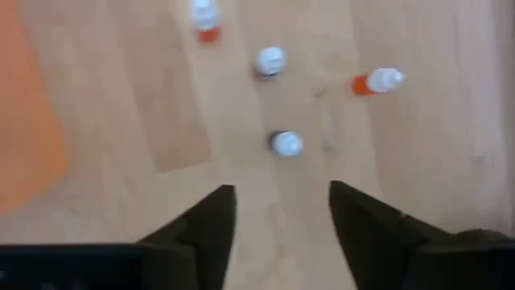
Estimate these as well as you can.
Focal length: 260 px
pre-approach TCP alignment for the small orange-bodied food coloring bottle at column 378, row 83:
right 76 millimetres / up 33 millimetres
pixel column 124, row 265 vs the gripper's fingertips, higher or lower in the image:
lower
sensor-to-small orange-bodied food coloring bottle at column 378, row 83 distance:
187 millimetres
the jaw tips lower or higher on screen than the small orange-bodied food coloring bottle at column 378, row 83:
lower
